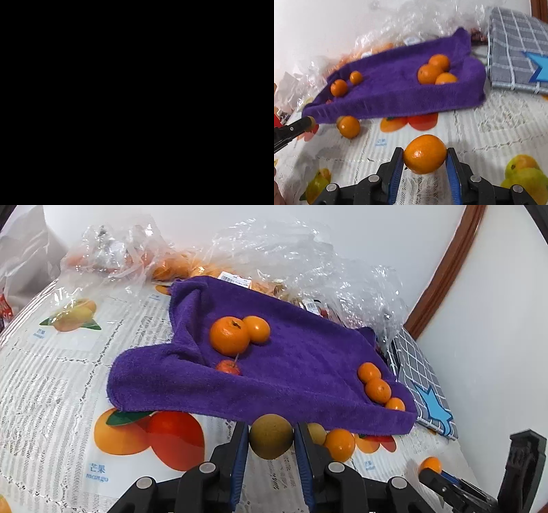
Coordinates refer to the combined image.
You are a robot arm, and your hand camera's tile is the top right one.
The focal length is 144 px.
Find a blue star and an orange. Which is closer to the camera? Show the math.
Blue star: pixel (538, 59), depth ≈ 18.7 cm
Orange: pixel (425, 157), depth ≈ 10.1 cm
Compare the depths: 10.1 < 18.7
Answer: orange
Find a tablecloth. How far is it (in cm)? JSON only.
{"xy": [503, 124], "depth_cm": 14.9}
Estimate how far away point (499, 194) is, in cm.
6.4
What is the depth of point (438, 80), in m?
0.190
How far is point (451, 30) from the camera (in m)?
0.325
